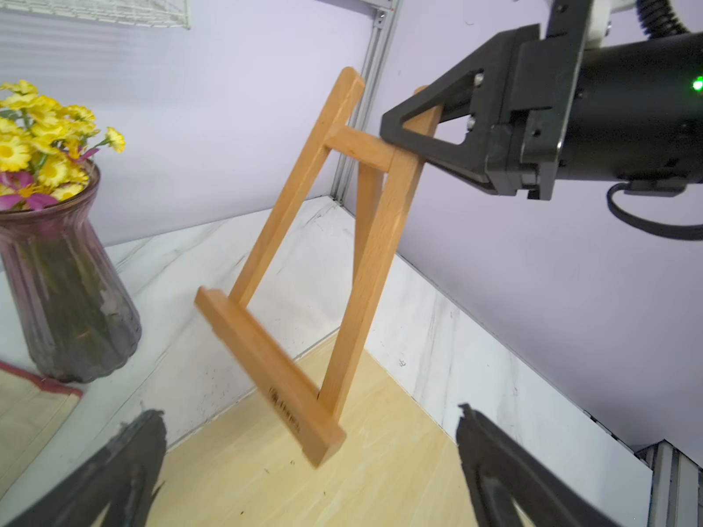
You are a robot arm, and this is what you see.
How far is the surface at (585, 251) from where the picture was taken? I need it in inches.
Somewhere near 20 in.

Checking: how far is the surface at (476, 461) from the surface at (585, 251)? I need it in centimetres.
Close to 53 cm.

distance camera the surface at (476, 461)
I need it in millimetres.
Estimated at 94 mm.

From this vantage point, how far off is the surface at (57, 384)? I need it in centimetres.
The camera is 28 cm from the surface at (57, 384).

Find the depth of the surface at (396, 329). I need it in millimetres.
The surface at (396, 329) sits about 504 mm away.

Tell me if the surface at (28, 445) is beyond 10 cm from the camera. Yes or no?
Yes

